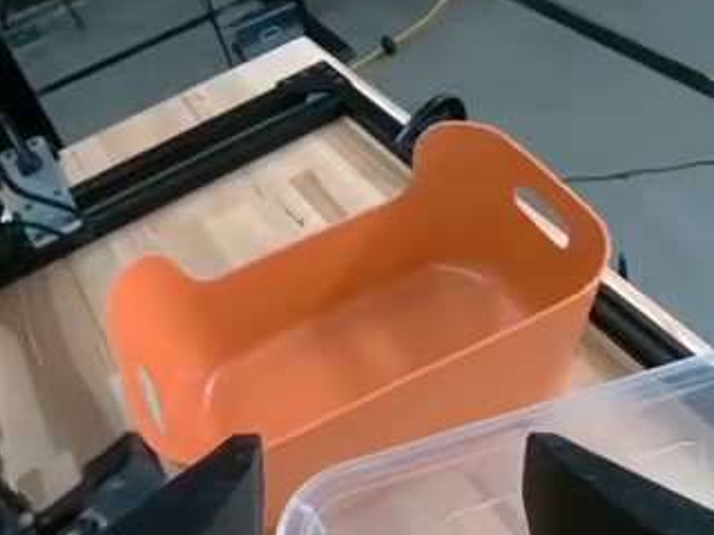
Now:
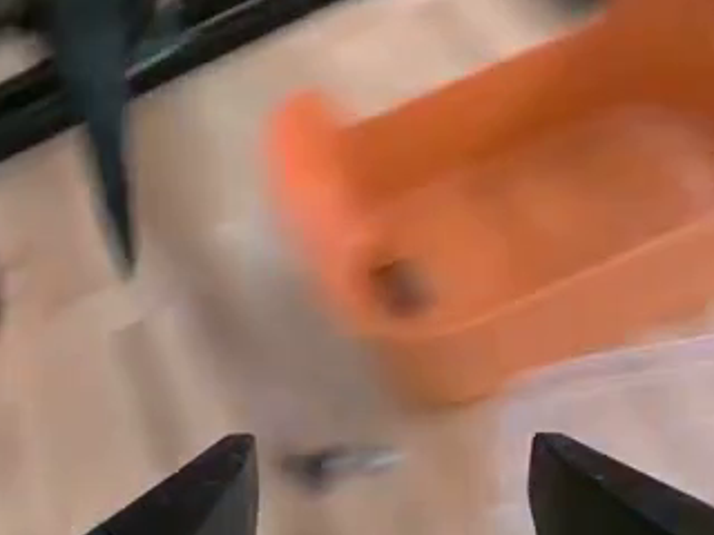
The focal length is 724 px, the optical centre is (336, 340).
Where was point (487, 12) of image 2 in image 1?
[346, 181]
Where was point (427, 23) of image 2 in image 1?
[296, 192]
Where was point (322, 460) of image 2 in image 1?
out of view
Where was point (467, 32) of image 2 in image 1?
[330, 198]
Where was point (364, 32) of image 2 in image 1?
[243, 203]
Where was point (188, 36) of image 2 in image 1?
[88, 215]
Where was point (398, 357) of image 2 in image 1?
hidden
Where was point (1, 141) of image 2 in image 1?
out of view
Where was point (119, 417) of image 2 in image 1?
out of view
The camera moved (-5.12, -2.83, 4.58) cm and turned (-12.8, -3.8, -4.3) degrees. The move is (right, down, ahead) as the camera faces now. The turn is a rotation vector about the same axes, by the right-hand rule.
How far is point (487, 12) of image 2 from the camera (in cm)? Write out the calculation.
Same point in image 1: (346, 181)
Lens distortion: small
With the camera's turn undone = (346, 181) rotated by (12.8, 3.8, 4.3) degrees = (416, 2)
Disparity in x = 416 − 487 = -71 px
Pixels from centre = 416 − 336 = 80 px
Depth = (focal length × move right − pixels from centre × move ahead) ÷ disparity = (724 × (-5.12) − 80 × 4.58) ÷ (-71) = (-3706.88 − 366.4) ÷ (-71) = -4073.28 ÷ (-71) = 57.4 cm
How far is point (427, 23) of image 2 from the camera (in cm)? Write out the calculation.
Same point in image 1: (296, 192)
Lens distortion: small
With the camera's turn undone = (296, 192) rotated by (12.8, 3.8, 4.3) degrees = (361, 12)
Disparity in x = 361 − 427 = -66 px
Pixels from centre = 361 − 336 = 25 px
Depth = (focal length × move right − pixels from centre × move ahead) ÷ disparity = (724 × (-5.12) − 25 × 4.58) ÷ (-66) = (-3706.88 − 114.5) ÷ (-66) = -3821.38 ÷ (-66) = 57.9 cm
